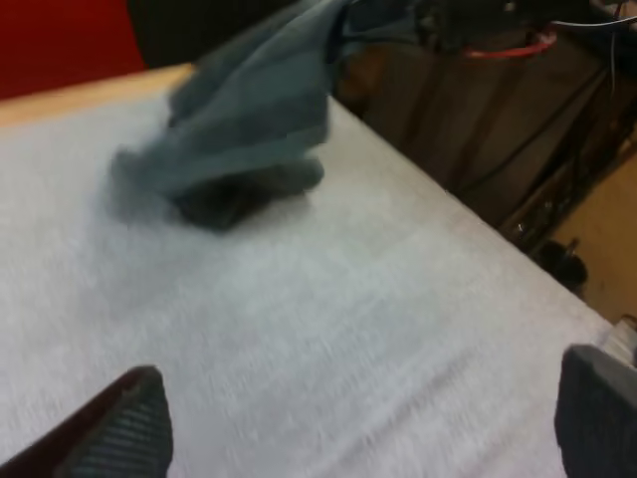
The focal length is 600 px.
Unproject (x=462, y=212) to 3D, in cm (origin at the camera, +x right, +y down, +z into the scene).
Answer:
(15.9, -4.6, 74.5)

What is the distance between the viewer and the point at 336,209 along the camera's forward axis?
0.674 metres

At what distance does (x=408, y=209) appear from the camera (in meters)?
0.715

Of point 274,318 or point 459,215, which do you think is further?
point 459,215

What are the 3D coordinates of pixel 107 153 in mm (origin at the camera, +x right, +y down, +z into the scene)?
(-230, -98, 624)

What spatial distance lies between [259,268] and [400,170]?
0.279m

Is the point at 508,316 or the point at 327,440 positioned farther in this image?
the point at 508,316

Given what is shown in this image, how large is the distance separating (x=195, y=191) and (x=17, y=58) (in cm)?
40.2

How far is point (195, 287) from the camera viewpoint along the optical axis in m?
0.536

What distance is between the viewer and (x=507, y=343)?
0.604 m

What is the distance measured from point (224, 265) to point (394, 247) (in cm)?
19.3

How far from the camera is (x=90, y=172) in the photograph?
598 mm

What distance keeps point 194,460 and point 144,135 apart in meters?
0.381

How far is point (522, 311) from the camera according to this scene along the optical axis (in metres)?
0.645

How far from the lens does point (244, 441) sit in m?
0.447

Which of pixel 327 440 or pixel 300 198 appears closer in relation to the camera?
pixel 327 440

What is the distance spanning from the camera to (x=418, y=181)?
771 mm

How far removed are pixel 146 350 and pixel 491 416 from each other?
0.294 m

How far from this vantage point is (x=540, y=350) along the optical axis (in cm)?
60.9

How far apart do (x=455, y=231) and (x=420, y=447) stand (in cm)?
29.7

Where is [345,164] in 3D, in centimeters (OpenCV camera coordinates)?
(1.6, -10.4, 74.1)
